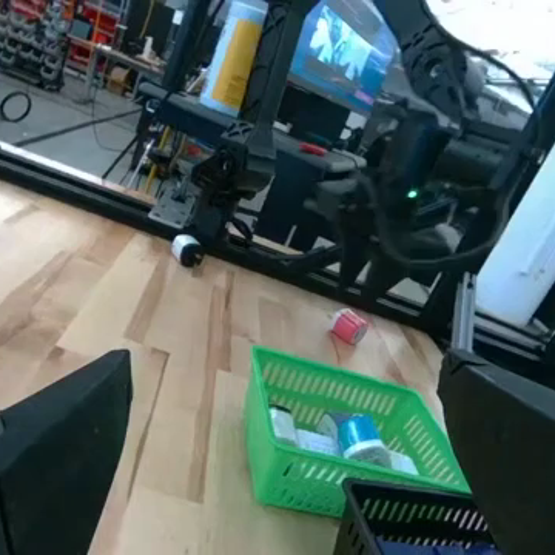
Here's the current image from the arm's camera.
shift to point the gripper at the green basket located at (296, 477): 2.2 centimeters to the right and 15.7 centimeters down
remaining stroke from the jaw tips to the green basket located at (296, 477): 14.5 centimeters
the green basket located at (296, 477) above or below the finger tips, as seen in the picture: below
